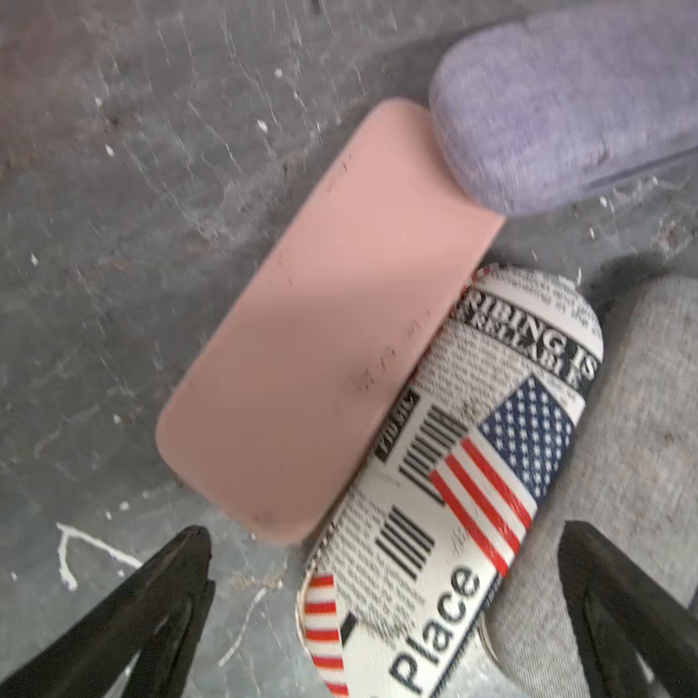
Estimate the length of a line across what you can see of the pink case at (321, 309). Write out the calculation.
Actual size ≈ 6.7 cm
Edges: (260, 267), (410, 370)
Size in the image = √((410 − 260)² + (370 − 267)²) = 182 px
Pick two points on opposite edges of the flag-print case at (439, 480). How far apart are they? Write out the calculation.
Actual size ≈ 5.9 cm
Edges: (373, 444), (528, 529)
Size in the image = √((528 − 373)² + (529 − 444)²) = 177 px
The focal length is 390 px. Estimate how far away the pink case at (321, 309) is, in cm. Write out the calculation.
Distance from the camera = focal length × actual size / size in the image = 390 × 6.7 / 182 = 14.4 cm
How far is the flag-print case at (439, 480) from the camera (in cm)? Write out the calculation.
Distance from the camera = focal length × actual size / size in the image = 390 × 5.9 / 177 = 13.0 cm
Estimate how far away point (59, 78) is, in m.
0.19
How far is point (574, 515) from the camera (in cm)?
13.4
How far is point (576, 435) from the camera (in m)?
0.14
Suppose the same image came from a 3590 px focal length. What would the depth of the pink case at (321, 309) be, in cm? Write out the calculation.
Distance from the camera = focal length × actual size / size in the image = 3590 × 6.7 / 182 = 132.2 cm
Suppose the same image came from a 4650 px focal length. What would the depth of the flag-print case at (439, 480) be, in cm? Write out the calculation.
Distance from the camera = focal length × actual size / size in the image = 4650 × 5.9 / 177 = 155.0 cm
